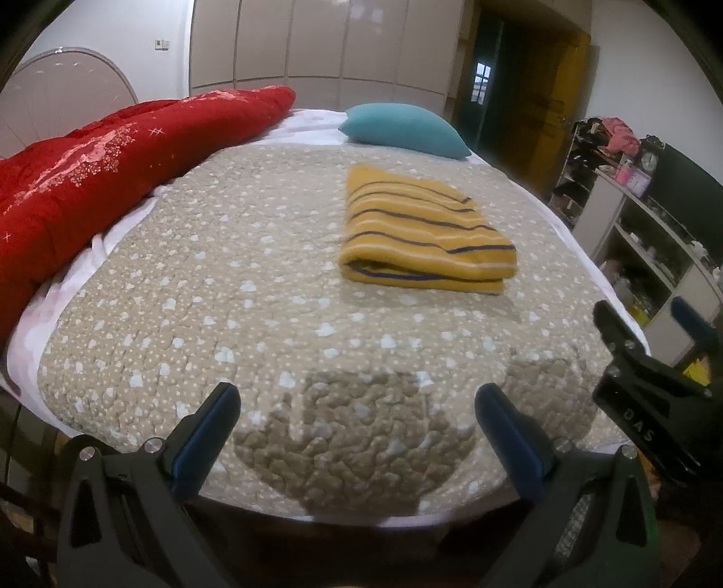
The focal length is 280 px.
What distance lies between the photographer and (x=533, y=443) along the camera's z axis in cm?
6.4

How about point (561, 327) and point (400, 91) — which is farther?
point (400, 91)

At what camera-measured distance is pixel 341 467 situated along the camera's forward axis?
18.3 centimetres

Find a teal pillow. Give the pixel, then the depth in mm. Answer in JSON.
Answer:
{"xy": [402, 129], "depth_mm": 739}

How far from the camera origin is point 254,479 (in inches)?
6.59

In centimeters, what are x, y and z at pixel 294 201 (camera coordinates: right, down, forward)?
(-10.8, -17.4, 44.3)

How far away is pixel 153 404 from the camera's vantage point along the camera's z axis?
0.175 meters

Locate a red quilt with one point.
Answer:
[104, 168]

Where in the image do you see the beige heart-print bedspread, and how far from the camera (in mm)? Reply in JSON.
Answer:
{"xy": [226, 290], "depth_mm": 282}

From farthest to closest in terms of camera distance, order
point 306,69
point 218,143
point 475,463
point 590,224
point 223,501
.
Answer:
point 306,69 > point 590,224 > point 218,143 > point 475,463 > point 223,501

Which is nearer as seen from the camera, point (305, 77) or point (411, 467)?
point (411, 467)

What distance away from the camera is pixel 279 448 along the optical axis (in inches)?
7.20

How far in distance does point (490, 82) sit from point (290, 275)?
3.445m

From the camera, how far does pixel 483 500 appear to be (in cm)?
17.2

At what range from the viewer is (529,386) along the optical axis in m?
0.239

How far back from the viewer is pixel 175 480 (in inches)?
2.08

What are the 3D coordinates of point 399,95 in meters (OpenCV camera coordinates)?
(0.322, -1.631, 1.725)

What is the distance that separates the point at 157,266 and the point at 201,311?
0.123 metres

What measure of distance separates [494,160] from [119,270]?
145.00 inches

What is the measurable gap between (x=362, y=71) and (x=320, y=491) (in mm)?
2356
